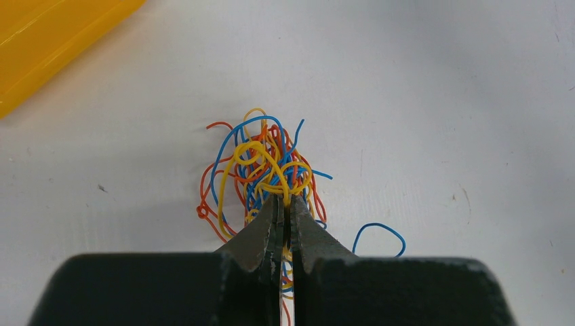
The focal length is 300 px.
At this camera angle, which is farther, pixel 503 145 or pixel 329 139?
pixel 503 145

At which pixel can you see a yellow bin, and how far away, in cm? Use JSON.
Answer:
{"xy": [54, 41], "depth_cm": 17.2}

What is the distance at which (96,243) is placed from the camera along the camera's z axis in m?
0.195

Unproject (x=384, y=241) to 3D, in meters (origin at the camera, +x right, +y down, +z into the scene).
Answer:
(0.082, 0.067, 0.261)

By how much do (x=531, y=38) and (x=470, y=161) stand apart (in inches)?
7.64

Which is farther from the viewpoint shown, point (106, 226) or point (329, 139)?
point (329, 139)

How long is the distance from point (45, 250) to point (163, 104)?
122 millimetres

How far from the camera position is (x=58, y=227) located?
0.624 ft

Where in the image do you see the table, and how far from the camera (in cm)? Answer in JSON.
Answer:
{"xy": [441, 102], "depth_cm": 30.1}

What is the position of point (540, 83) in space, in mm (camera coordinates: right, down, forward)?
(300, -99, 351)

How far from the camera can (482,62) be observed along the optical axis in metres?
0.326

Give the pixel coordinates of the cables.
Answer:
(261,166)

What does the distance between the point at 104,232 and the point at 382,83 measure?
0.262m

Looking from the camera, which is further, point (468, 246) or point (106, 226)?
point (468, 246)

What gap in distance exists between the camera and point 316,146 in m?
0.253

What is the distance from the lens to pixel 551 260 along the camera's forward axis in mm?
319

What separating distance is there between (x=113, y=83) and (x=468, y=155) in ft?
1.082

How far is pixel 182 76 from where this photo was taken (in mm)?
227

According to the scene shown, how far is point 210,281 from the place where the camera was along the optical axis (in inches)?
1.25

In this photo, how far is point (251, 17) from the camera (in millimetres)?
250
